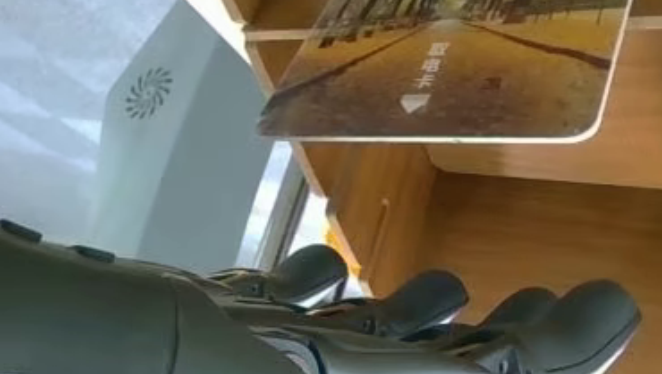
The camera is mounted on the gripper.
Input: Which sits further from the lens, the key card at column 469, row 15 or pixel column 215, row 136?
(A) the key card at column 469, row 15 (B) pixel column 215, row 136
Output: B
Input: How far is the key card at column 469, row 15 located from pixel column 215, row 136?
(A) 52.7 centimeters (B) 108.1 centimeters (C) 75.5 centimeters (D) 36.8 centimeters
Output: B
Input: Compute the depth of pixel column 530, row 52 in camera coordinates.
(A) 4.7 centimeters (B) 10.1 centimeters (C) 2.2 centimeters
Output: B
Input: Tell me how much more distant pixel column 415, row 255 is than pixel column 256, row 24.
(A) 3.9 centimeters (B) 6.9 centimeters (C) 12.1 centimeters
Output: B
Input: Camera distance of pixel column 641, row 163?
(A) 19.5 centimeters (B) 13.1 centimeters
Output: A
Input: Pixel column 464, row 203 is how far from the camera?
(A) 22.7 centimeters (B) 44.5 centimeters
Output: A
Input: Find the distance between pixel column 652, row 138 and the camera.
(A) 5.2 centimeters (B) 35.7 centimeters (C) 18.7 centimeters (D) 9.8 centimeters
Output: C
